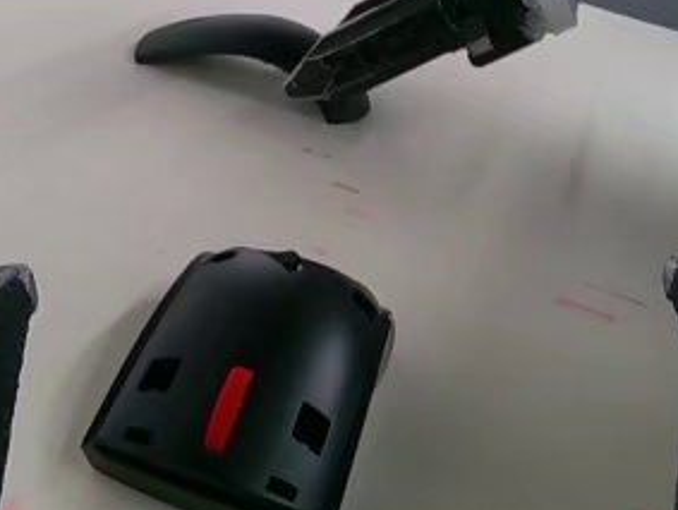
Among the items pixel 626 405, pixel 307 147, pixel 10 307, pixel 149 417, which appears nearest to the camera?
pixel 10 307

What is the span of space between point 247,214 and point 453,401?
107mm

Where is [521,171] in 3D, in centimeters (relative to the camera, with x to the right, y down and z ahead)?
(8.0, -3.7, 42.3)

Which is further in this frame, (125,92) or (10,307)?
(125,92)

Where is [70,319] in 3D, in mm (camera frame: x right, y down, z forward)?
(-75, 18, 259)

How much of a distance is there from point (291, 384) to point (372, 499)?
36 mm

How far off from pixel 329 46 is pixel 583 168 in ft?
0.432

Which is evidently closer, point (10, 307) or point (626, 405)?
point (10, 307)

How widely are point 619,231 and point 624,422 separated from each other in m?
0.132

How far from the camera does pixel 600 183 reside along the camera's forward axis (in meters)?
0.432

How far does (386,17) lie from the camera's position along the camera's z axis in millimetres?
393

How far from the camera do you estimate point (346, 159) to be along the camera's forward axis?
392mm

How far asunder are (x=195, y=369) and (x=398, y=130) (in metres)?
0.241

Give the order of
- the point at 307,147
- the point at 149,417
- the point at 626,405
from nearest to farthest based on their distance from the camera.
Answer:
the point at 149,417
the point at 626,405
the point at 307,147

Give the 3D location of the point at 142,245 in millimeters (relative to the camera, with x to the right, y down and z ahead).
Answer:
(-63, -3, 298)

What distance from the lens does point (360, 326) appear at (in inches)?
9.72

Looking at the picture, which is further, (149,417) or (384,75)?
(384,75)

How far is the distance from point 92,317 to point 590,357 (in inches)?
6.08

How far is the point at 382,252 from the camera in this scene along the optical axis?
0.332 meters

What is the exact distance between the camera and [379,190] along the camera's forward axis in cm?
37.4

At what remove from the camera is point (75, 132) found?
35.8cm

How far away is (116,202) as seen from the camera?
319mm

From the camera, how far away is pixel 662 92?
612 mm
